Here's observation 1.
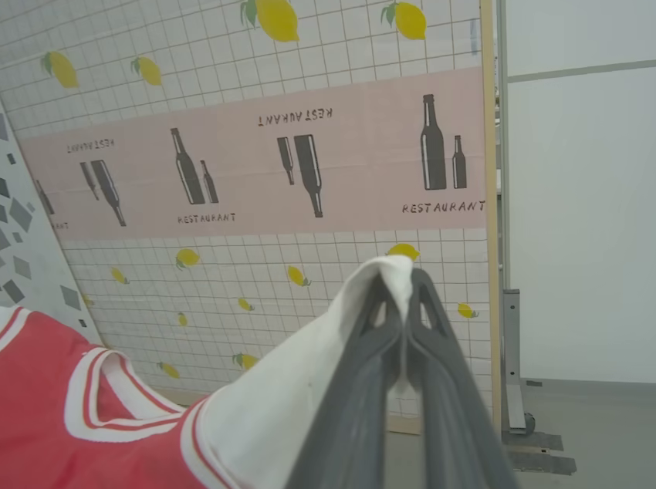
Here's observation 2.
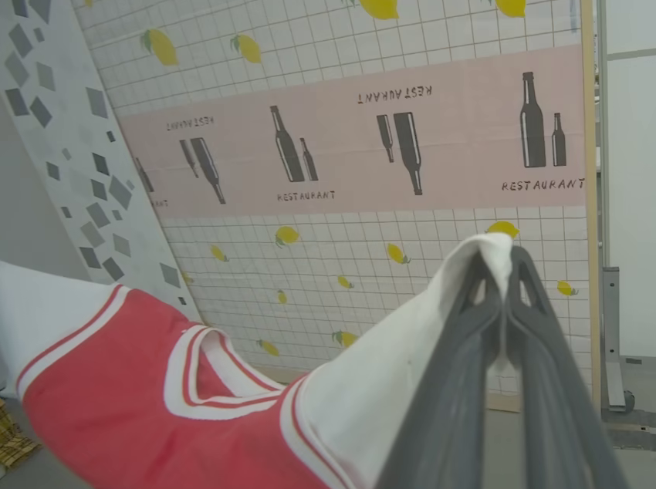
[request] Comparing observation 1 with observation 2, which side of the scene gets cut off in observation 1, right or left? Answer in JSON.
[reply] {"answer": "left"}
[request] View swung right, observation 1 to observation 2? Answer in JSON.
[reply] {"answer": "no"}
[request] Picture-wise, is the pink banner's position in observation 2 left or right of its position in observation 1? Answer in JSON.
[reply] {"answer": "right"}
